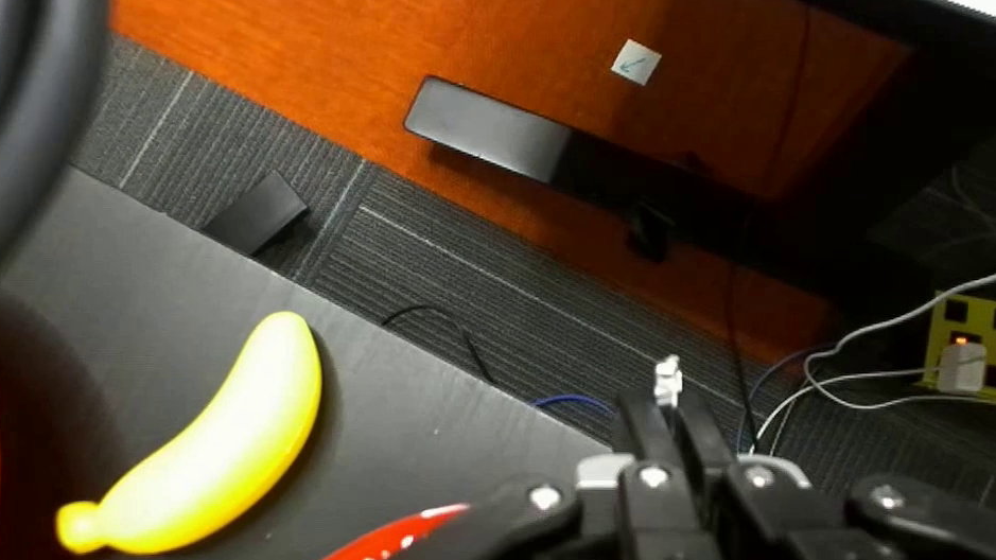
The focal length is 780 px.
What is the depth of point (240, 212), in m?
1.022
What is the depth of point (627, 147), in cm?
109.9
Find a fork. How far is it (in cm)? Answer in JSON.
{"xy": [667, 383], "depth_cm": 16.6}
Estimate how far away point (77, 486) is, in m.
0.257
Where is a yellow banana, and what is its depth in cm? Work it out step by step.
Position in the image: (202, 457)
Edges: (112, 548), (319, 355)
Size in the image = √((319 - 112)² + (548 - 355)²) = 283 px
Physical size ≈ 8.4 cm
Depth = focal length × physical size / size in the image = 780 × 8.4 / 283 = 23.2 cm
